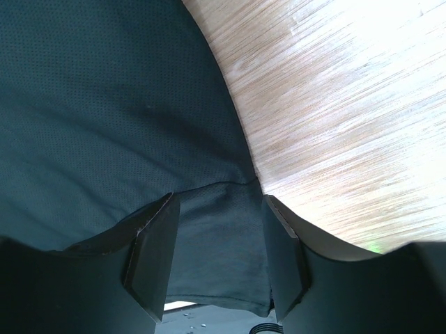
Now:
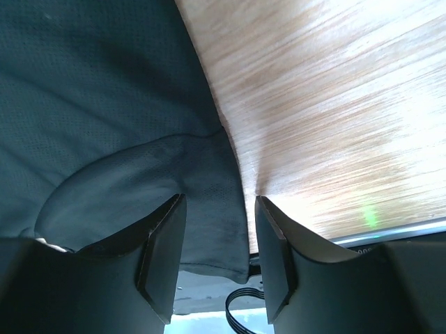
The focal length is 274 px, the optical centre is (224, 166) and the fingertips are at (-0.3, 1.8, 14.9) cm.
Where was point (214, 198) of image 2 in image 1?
[246, 235]
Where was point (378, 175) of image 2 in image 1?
[373, 214]
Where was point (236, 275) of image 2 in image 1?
[258, 308]
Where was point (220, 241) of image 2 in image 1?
[246, 273]
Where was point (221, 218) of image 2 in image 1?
[249, 252]
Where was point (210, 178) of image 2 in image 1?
[244, 217]
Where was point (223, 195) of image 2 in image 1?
[253, 232]
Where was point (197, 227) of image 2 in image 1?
[227, 261]
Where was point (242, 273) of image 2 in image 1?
[264, 305]
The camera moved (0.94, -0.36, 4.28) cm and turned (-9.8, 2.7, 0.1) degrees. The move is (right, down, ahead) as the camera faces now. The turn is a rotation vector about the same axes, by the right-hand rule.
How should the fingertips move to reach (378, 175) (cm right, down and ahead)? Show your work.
Same point in image 1: (373, 214)
Lens distortion: small
With the camera's turn undone = (373, 214) rotated by (9.8, -2.7, -0.1) degrees = (355, 166)
Shift in x = 355 - 378 = -23 px
Pixels from centre = 355 - 224 = 131 px
Depth = (focal length × move right - pixels from centre × move ahead) / shift = (274 × 0.94 - 131 × 4.28) / (-23) = (257.56 - 560.68) / (-23) = -303.12 / (-23) = 13.2 cm
Right of the camera = (x - centre x) × depth / focal length = (378 - 224) × 13.2 / 274 = 7.4 cm
Down from the camera = (y - centre y) × depth / focal length = (175 - 166) × 13.2 / 274 = 0.4 cm
From the fingertips = (right, down, depth) - fingertips = (7.4, 0.4, 13.2) - (-0.3, 1.8, 14.9) = (7.7, -1.4, -1.7) cm
Between the fingers? no
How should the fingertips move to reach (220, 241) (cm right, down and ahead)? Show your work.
Same point in image 1: (246, 273)
Lens distortion: small
With the camera's turn undone = (246, 273) rotated by (9.8, -2.7, -0.1) degrees = (232, 222)
Shift in y = 222 - 241 = -19 px
Pixels from centre = 222 - 166 = 56 px
Depth = (focal length × move down - pixels from centre × move ahead) / shift = (274 × (-0.36) - 56 × 4.28) / (-19) = (-98.64 - 239.68) / (-19) = -338.32 / (-19) = 17.8 cm
Right of the camera = (x - centre x) × depth / focal length = (220 - 224) × 17.8 / 274 = -0.3 cm
Down from the camera = (y - centre y) × depth / focal length = (241 - 166) × 17.8 / 274 = 4.9 cm
From the fingertips = (right, down, depth) - fingertips = (-0.3, 4.9, 17.8) - (-0.3, 1.8, 14.9) = (0.0, 3.1, 2.9) cm
Between the fingers? no
